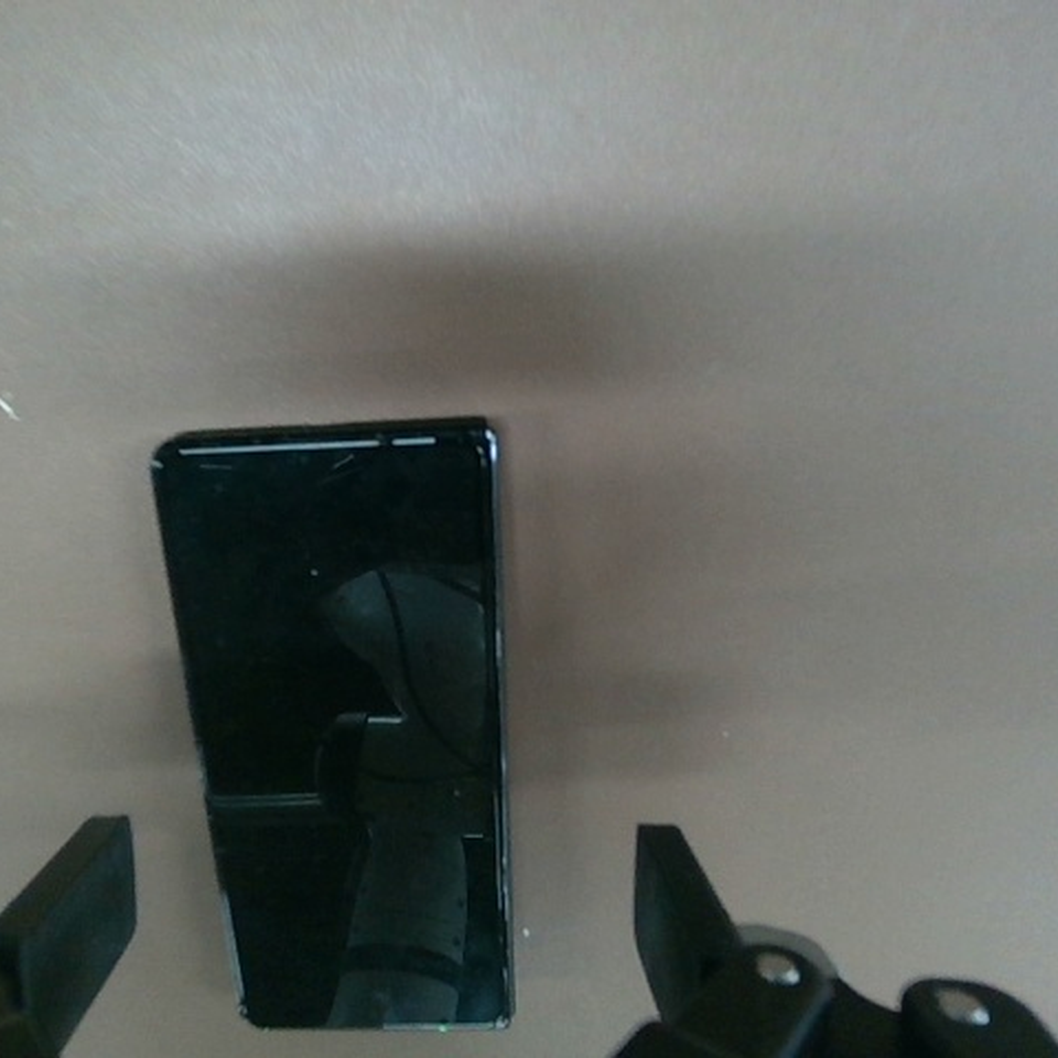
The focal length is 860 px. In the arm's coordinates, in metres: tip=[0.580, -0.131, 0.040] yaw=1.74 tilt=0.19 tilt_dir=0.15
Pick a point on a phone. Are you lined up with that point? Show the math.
Phone: at (327, 549)
Going straight down, the gripper lands at: (400, 750)
Offset right in the picture ≈ -0.014 m
Offset up in the picture ≈ 0.049 m
Picture right, in the arm's axes = (cos(yaw), sin(yaw)) = (cos(1.74), sin(1.74)) = (-0.168, 0.986)
Picture up, in the arm's axes = (-sin(yaw), cos(yaw)) = (-0.986, -0.168)
Move = offset right * picture right + offset up * picture up = -0.014 * (-0.168, 0.986) + 0.049 * (-0.986, -0.168) = (-0.046, -0.022) m
Goal = tip + move = (0.580, -0.131) + (-0.046, -0.022) = (0.534, -0.153) m
Distance to move = sqrt((-0.046)^2 + (-0.022)^2) = 0.051 m
Lined up (within 0.02 m)? 0.051 >= 0.02, so no
